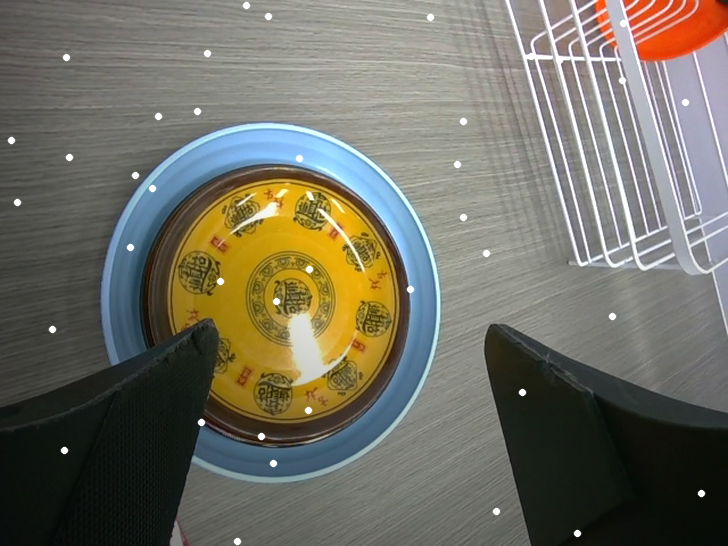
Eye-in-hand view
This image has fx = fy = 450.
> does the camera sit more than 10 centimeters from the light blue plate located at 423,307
Yep.
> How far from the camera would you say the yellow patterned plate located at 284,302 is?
Close to 25 centimeters.
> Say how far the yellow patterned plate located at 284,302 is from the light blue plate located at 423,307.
I get 9 centimeters.
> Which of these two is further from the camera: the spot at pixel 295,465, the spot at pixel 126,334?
It's the spot at pixel 295,465.
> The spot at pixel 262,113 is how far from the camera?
28 centimeters, roughly.
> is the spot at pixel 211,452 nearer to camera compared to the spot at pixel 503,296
Yep.
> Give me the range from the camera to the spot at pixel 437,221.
Roughly 35 centimeters from the viewpoint.
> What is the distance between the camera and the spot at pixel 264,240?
It's roughly 25 centimeters from the lens.
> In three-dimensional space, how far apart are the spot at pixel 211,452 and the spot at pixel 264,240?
They're about 11 centimeters apart.
